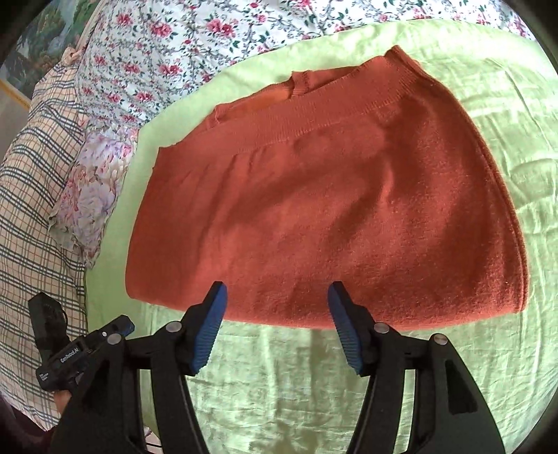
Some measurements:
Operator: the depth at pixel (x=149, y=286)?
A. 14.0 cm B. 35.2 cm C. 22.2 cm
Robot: C. 22.2 cm
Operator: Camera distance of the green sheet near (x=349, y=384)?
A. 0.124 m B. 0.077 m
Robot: A. 0.124 m
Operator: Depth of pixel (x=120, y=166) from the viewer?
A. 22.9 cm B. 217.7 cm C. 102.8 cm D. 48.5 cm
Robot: D. 48.5 cm
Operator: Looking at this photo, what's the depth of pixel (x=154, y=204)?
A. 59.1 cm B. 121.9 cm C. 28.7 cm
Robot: C. 28.7 cm
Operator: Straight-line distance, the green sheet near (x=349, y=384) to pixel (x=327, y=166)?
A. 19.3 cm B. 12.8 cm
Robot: A. 19.3 cm
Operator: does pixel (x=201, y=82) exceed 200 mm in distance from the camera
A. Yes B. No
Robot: A. Yes
